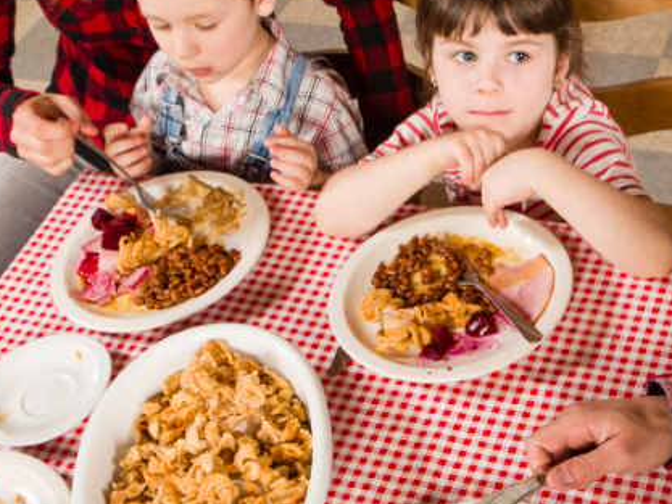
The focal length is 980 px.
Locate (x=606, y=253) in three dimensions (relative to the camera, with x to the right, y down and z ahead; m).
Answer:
(0.38, 0.00, 1.36)

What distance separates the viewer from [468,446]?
122 centimetres

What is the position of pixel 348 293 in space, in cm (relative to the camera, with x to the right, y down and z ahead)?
(2, 6, 143)

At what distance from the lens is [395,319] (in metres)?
1.36

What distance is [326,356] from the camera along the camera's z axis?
4.54ft

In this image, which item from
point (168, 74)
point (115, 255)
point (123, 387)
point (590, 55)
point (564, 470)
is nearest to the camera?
point (564, 470)

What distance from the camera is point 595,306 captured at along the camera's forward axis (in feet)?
4.40

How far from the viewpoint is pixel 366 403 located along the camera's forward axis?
1.30 metres

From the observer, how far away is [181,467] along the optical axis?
127cm

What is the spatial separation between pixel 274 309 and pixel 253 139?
54 cm

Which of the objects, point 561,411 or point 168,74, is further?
point 168,74

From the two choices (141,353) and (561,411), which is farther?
(141,353)

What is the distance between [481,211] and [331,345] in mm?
311

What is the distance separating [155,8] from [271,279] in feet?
1.85

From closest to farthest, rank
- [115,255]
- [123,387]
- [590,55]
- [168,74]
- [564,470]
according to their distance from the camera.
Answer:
[564,470] < [123,387] < [115,255] < [168,74] < [590,55]

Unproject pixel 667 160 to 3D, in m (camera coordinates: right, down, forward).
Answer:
(1.01, -0.28, 2.91)

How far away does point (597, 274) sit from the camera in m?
1.38

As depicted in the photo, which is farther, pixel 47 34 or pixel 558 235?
pixel 47 34

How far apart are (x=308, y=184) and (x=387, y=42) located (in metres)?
0.46

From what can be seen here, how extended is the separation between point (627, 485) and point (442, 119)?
0.83 metres

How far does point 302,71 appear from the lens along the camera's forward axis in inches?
76.2

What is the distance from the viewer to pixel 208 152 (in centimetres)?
196

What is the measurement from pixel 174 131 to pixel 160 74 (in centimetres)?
12
